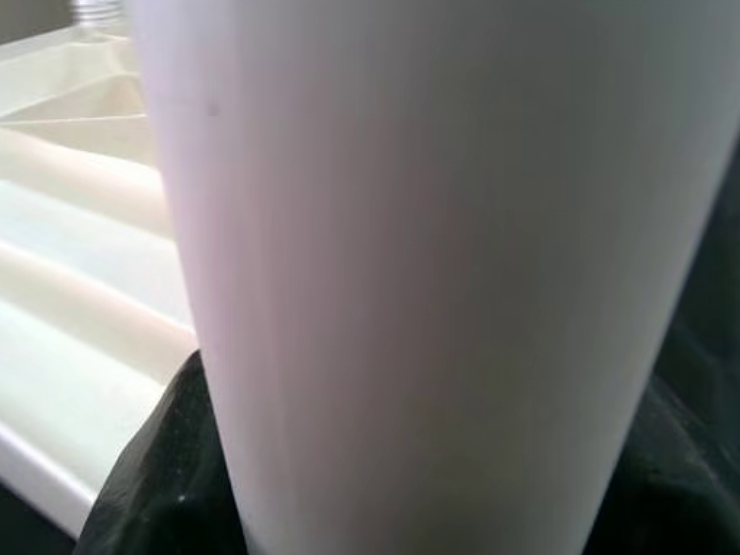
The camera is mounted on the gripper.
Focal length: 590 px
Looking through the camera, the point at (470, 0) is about 4 cm away.
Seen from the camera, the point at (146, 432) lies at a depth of 6 cm.
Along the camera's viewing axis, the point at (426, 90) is 4 cm out.
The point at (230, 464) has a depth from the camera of 6 cm.
